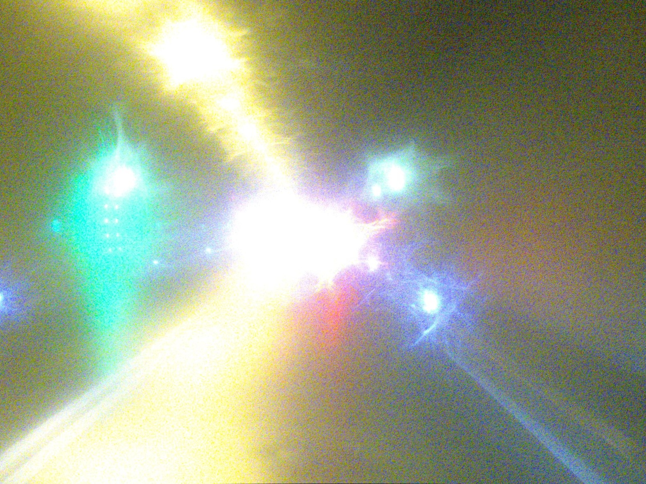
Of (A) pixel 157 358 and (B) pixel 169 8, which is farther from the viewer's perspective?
(B) pixel 169 8

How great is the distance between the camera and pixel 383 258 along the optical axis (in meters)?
36.4

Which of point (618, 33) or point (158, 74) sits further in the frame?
point (158, 74)

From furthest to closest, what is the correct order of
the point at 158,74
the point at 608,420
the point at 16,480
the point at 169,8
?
the point at 158,74 → the point at 169,8 → the point at 608,420 → the point at 16,480

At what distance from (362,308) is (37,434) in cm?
2726

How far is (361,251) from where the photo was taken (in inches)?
1433

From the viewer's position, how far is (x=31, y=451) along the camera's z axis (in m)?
9.10

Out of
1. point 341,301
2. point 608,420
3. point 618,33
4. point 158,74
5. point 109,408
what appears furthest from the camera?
point 341,301

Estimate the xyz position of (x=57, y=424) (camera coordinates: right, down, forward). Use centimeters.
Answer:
(-195, 133, 1016)

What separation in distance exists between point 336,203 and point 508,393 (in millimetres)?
24158

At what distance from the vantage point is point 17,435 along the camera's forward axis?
353 inches

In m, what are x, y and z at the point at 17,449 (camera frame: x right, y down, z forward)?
(-1.89, 1.28, 8.57)

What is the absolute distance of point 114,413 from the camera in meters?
11.1

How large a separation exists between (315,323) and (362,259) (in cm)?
207

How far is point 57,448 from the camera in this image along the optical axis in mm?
9252

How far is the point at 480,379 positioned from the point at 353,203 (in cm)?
2258

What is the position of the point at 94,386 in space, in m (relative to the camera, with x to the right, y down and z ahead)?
(-2.10, 1.32, 12.71)

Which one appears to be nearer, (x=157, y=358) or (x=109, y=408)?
(x=109, y=408)

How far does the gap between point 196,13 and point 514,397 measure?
12.2 m

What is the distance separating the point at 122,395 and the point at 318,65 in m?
21.6

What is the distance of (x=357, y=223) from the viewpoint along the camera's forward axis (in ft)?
120

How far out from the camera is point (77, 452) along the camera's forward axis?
9.23 metres

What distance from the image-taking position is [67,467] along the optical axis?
29.4 feet
